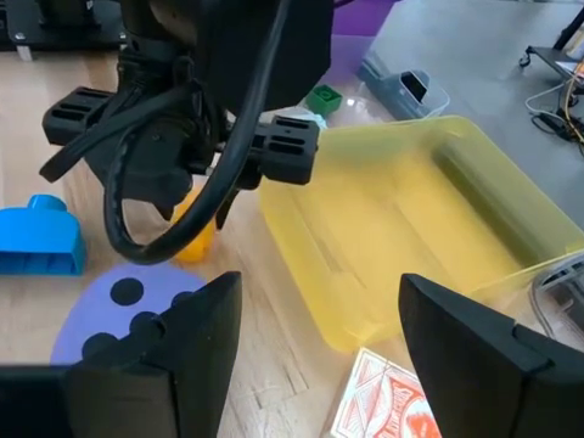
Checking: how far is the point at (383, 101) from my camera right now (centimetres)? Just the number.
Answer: 52.8
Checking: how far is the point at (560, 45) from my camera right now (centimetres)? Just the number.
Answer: 301.4
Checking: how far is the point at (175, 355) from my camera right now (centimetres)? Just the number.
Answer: 6.2
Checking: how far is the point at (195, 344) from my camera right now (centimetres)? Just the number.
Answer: 6.8
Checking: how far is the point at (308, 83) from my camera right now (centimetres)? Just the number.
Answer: 17.5
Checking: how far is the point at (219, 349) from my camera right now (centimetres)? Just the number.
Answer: 8.3
